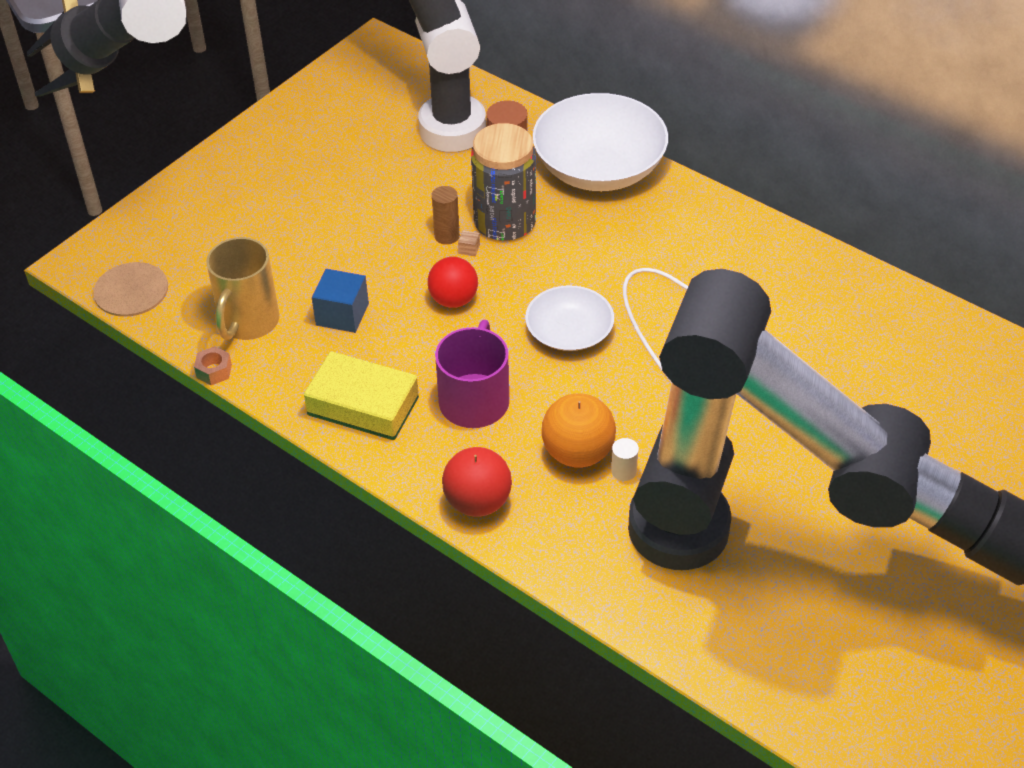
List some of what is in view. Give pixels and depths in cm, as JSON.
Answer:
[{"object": "nut", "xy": [211, 359], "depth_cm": 187.8}, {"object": "jar", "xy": [503, 181], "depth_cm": 193.6}]

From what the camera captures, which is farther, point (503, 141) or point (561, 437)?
point (503, 141)

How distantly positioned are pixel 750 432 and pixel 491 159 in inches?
18.00

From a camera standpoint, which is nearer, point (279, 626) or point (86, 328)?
point (279, 626)

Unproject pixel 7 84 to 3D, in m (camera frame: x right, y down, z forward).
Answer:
(-1.077, -0.640, 3.376)

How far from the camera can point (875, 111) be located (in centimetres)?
204.7

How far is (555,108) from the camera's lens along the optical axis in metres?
2.113

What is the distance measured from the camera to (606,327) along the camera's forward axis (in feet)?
6.214

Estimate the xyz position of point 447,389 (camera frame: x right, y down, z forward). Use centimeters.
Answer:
(-7.3, 0.6, 177.9)

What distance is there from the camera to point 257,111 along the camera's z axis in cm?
219.8

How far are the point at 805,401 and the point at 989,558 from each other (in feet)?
0.801

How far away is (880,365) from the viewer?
1.868m

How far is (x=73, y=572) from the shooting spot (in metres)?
1.885

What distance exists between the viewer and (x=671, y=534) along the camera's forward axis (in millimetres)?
1668

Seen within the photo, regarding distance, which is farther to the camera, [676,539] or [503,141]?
[503,141]

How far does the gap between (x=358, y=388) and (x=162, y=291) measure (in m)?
0.325

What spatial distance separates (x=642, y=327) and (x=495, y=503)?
0.343 metres

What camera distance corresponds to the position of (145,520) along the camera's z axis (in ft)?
5.260
